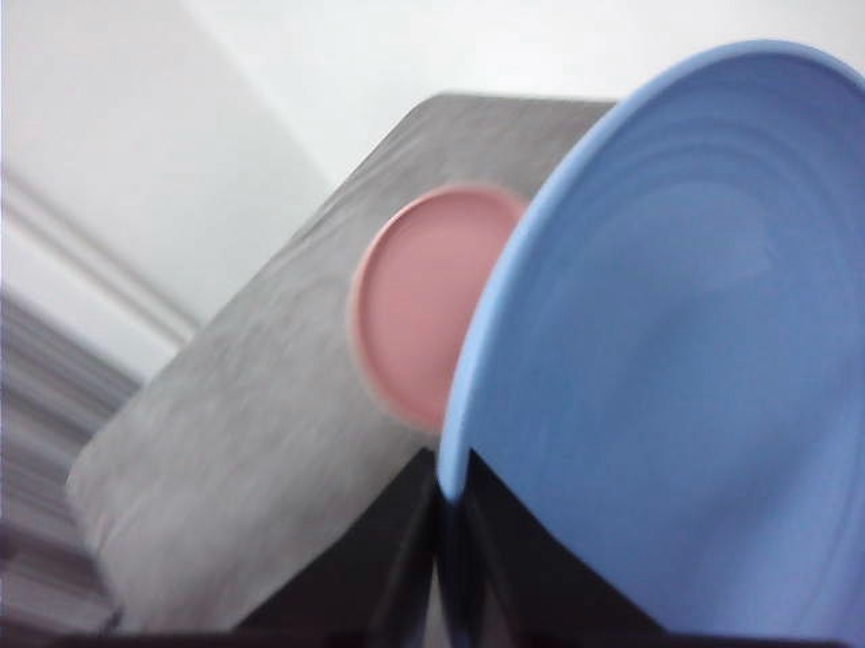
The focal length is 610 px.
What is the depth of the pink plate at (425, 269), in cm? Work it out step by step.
Physical size ≈ 17.0 cm
Edges: (381, 395), (461, 185)
Size in the image = sqrt((461 - 381)^2 + (395 - 185)^2) = 225 px
Distance from the camera = focal length * physical size / size in the image = 610 * 17.0 / 225 = 46.1 cm
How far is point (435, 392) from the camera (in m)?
0.494
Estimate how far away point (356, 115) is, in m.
1.232
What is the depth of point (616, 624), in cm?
6.7
